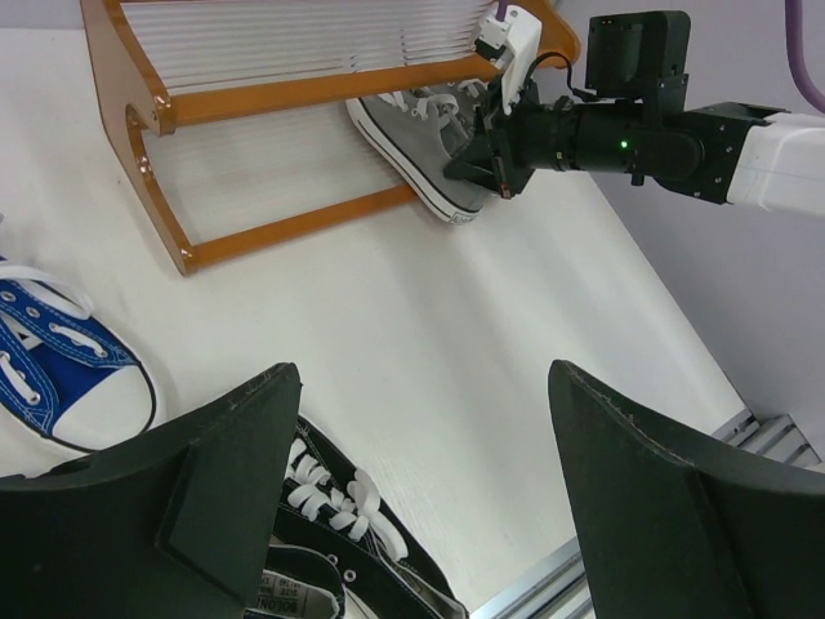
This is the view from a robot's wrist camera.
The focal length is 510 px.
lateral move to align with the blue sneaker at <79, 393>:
0.24 m left
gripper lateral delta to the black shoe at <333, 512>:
0.06 m left
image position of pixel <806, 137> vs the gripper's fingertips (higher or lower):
higher
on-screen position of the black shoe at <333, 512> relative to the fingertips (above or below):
below
